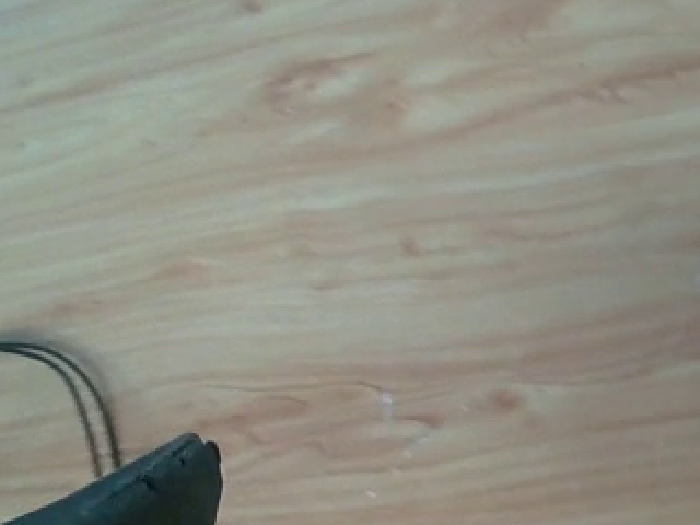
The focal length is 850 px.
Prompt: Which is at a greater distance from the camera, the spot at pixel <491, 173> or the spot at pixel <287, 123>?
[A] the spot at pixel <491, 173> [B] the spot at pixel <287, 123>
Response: B

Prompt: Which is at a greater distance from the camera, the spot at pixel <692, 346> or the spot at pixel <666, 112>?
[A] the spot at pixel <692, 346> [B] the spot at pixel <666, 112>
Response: B

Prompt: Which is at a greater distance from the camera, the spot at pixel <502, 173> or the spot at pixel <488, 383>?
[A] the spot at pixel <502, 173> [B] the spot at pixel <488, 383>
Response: A

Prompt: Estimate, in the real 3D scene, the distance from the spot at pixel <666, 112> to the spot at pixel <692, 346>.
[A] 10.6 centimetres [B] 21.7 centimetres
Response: A

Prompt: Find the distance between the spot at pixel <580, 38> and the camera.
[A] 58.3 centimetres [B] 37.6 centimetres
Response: B

